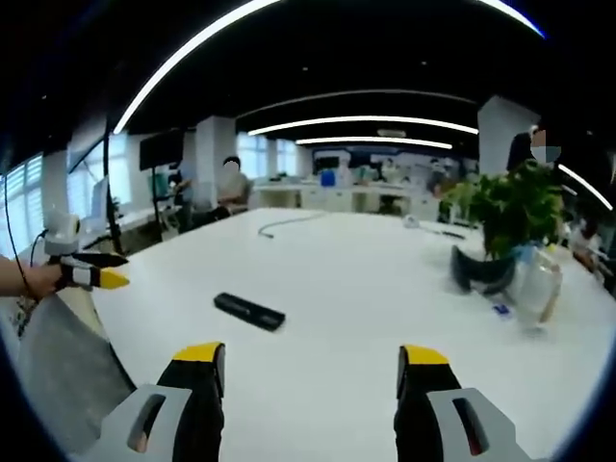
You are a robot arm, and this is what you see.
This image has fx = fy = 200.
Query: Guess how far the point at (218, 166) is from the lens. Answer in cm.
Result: around 318.2 centimetres
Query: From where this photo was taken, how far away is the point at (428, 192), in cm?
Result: around 232.0 centimetres
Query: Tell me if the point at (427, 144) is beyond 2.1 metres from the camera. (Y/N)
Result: Y
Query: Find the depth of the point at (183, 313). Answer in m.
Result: around 0.324 metres
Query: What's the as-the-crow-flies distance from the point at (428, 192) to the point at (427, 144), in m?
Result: around 2.619 metres
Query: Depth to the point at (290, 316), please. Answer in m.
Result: around 0.334 metres
